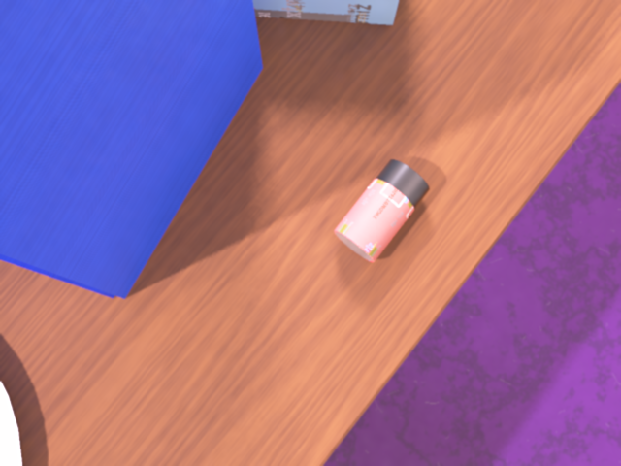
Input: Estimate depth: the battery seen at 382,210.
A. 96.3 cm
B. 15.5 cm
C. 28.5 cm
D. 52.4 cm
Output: D
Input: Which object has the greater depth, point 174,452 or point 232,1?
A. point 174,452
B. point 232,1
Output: A
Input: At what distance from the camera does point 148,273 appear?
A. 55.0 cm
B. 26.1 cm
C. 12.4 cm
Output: A
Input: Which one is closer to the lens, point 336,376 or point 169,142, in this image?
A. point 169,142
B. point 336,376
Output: A
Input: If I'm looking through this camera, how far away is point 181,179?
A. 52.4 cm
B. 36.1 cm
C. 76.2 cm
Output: A
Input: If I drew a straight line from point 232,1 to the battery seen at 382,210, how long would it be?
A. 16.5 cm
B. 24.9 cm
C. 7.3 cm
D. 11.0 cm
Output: A
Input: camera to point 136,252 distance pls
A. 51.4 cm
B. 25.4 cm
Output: A
